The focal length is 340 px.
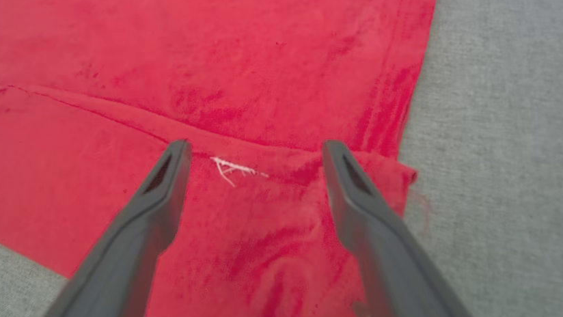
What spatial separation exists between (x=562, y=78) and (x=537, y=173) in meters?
0.057

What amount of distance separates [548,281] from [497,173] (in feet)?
0.144

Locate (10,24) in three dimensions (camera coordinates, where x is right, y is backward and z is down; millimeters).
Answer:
(-197, -215, -97)

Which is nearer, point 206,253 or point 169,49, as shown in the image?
point 206,253

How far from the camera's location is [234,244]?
0.140m

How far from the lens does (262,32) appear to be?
19.0cm

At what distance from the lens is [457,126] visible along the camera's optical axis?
0.160 m

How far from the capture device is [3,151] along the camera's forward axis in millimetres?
169

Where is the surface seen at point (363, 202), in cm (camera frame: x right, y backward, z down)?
(1.9, -8.4, 1.0)

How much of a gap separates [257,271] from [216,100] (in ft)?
0.283

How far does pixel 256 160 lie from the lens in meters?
0.153

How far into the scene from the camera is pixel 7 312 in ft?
0.476

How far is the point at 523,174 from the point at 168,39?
0.640ft

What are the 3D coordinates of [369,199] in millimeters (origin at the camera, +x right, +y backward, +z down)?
(21, -84, 10)

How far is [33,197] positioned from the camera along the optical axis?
0.158m

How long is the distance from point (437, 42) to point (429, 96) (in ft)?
0.121

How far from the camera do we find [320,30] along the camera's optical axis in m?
0.186

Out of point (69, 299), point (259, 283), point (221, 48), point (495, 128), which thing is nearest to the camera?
point (69, 299)

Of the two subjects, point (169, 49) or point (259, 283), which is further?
point (169, 49)

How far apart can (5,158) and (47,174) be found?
0.103 ft

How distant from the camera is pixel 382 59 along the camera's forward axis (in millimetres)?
174

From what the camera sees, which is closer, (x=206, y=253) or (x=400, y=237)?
(x=400, y=237)

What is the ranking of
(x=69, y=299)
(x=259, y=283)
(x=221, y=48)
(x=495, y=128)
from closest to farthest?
(x=69, y=299)
(x=259, y=283)
(x=495, y=128)
(x=221, y=48)
